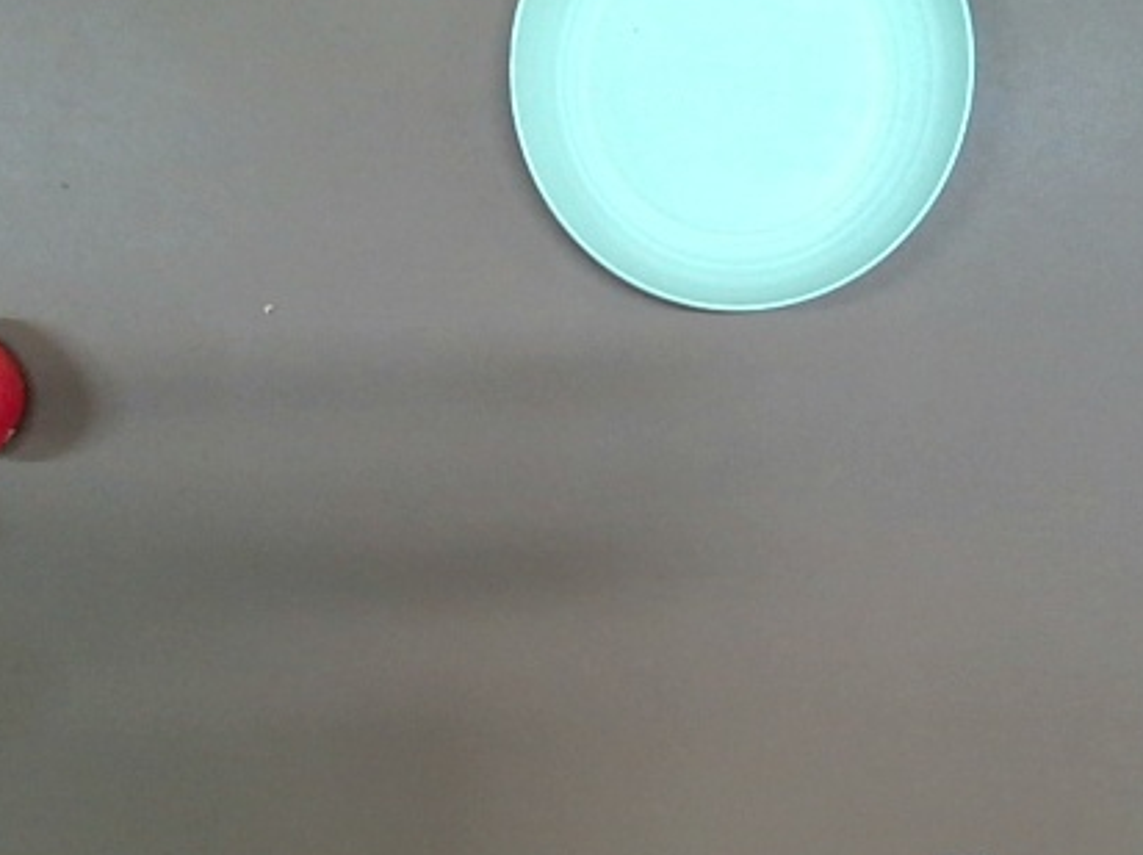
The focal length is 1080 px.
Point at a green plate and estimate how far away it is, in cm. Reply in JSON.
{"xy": [740, 37], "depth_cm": 53.1}
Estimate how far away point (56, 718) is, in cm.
63.6
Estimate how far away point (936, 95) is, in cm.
52.5
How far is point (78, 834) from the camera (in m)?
0.654
